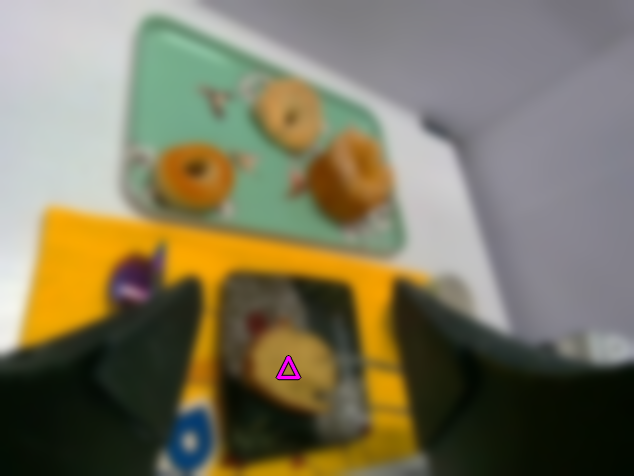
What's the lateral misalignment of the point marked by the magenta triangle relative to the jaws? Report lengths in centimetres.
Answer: 1.9 cm to the left
